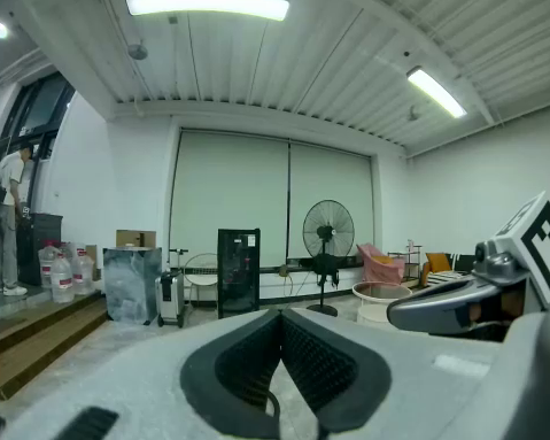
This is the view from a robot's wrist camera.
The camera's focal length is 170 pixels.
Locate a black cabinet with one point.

[239, 271]

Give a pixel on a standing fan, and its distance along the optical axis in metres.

[327, 237], 2.07 m

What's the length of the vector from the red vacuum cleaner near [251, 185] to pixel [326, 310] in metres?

Not in frame

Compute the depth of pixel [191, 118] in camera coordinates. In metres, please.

2.29 m

